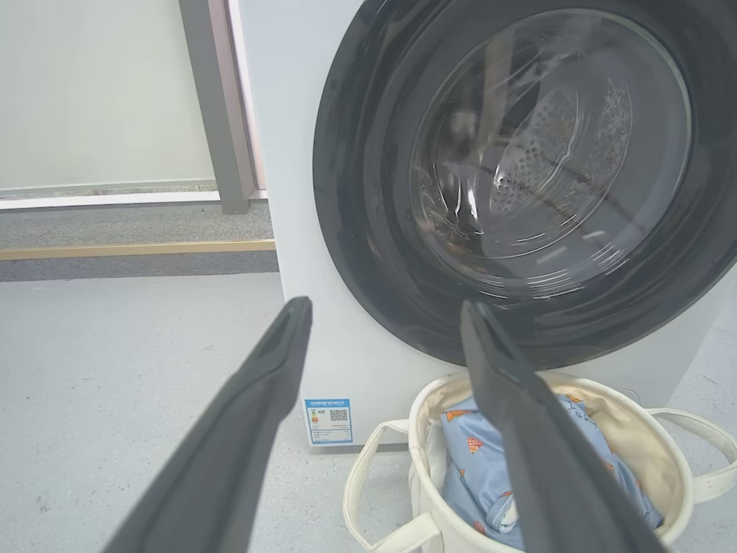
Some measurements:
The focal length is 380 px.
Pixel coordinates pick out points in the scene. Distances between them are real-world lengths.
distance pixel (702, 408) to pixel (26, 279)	1922 millimeters
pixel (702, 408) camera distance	697 millimeters
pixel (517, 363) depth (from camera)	79 millimeters
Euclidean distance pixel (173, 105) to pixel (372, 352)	1228 millimeters
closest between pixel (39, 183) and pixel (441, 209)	pixel (441, 209)
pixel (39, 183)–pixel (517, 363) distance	1891 millimeters
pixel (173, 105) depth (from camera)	1306 millimeters
